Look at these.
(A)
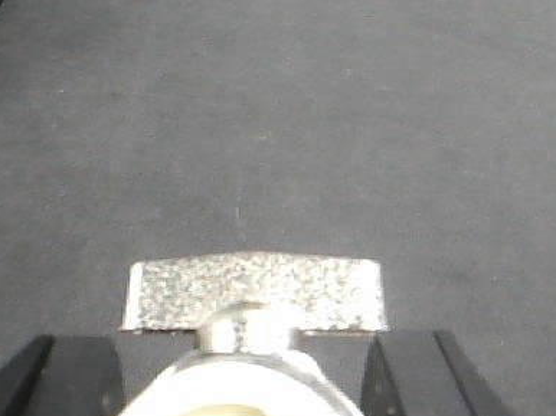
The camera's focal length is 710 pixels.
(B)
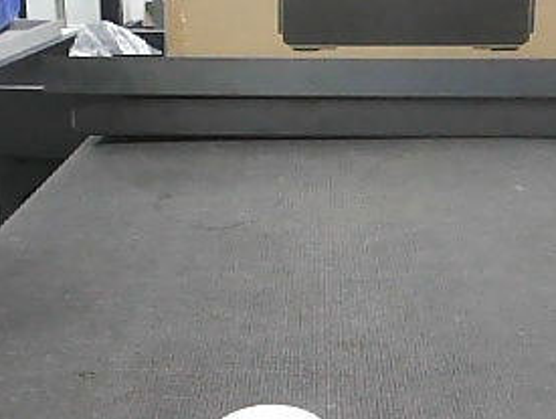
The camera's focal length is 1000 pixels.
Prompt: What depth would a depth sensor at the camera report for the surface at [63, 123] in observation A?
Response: 536 mm.

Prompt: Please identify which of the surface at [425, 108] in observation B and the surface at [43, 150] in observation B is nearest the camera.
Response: The surface at [425, 108] in observation B sits closer.

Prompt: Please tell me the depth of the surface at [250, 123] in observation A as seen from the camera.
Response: The depth is 561 mm.

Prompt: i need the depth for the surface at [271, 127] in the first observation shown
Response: The surface at [271, 127] in the first observation shown sits about 559 mm away.

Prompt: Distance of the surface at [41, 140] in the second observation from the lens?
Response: That's 1170 mm.

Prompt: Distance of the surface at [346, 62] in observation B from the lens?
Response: 926 mm from the camera.

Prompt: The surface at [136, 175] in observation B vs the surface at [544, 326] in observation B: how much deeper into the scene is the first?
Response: About 312 mm further away.

